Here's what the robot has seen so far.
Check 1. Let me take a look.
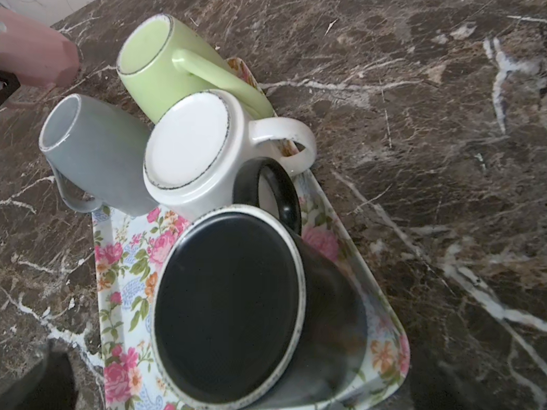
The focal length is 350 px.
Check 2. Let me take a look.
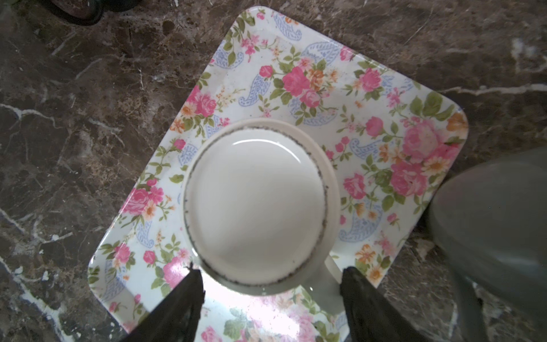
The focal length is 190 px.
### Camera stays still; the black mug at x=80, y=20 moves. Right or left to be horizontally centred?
Right

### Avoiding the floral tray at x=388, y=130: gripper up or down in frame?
Down

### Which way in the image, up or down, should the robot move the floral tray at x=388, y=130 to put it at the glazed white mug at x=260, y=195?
Down

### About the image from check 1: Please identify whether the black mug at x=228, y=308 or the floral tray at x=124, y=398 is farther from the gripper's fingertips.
The floral tray

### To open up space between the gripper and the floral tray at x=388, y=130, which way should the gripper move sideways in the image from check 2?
Left

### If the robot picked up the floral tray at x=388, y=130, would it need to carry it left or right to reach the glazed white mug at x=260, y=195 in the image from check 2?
Left

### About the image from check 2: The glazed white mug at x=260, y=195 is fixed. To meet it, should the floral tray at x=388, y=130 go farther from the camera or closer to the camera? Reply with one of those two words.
Closer

